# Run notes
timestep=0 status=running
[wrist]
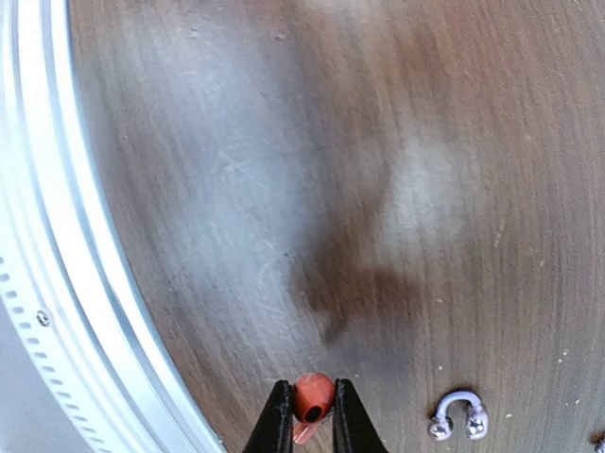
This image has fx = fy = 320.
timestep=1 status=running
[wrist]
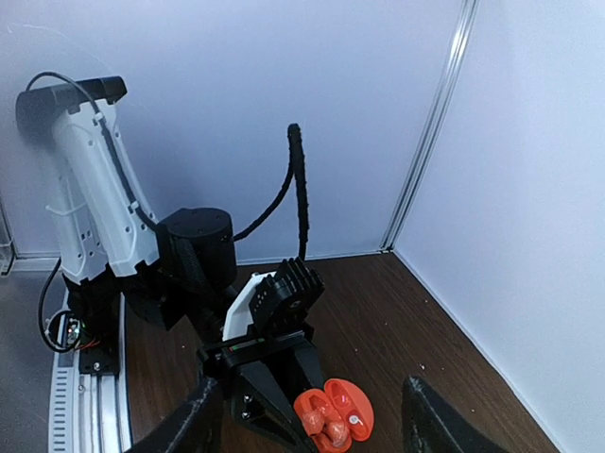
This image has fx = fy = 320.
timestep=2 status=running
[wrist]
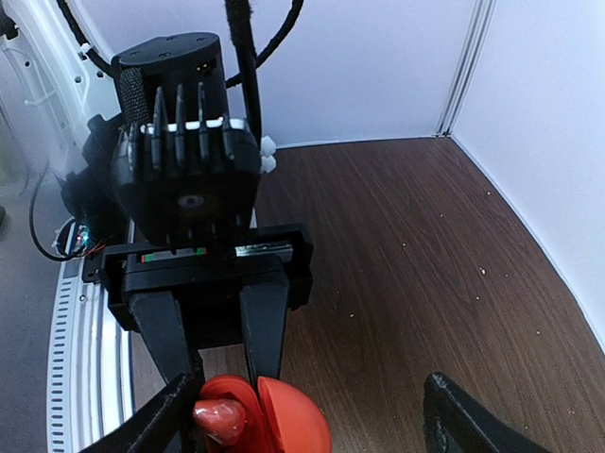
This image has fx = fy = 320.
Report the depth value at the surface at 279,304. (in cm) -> 12.4 cm
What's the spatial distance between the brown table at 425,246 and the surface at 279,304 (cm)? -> 41.3 cm
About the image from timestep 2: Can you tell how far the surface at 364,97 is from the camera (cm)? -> 65.7 cm
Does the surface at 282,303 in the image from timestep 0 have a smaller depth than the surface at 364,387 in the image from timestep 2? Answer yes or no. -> Yes
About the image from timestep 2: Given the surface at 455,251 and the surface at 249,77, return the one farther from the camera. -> The surface at 455,251
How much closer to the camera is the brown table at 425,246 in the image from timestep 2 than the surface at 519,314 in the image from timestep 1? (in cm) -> 8.2 cm
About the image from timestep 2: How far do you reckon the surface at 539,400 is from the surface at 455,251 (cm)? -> 27.7 cm
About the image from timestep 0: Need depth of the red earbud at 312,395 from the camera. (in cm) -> 8.3 cm
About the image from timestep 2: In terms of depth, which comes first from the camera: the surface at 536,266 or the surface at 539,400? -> The surface at 539,400
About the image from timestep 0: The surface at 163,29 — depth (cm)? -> 9.9 cm
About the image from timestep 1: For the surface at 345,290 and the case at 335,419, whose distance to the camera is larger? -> The surface at 345,290
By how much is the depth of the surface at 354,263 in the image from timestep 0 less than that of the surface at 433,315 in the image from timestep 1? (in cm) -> 59.2 cm
